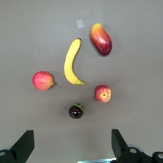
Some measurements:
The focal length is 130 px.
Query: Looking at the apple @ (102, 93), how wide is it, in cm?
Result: 6.2 centimetres
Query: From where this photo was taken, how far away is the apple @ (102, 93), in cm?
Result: 51.0 centimetres
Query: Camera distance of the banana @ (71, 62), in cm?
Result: 51.5 centimetres
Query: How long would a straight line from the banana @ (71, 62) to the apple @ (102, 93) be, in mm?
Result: 172 millimetres
